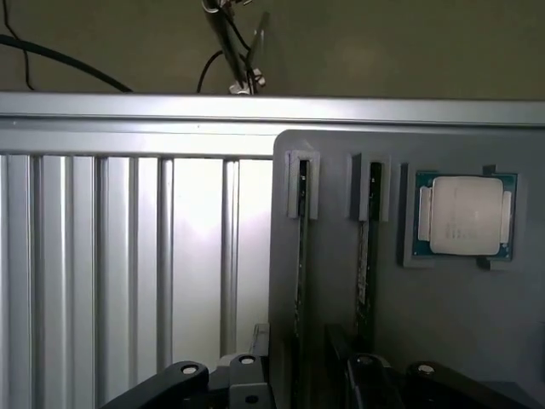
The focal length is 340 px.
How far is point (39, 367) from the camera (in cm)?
20.8
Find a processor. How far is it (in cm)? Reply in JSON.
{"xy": [466, 215], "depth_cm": 17.7}
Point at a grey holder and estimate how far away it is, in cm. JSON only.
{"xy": [461, 324], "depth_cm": 19.4}
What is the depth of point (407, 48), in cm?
103.2
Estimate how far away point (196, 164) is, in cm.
20.2
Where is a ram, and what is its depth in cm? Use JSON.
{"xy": [299, 256], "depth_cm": 18.7}
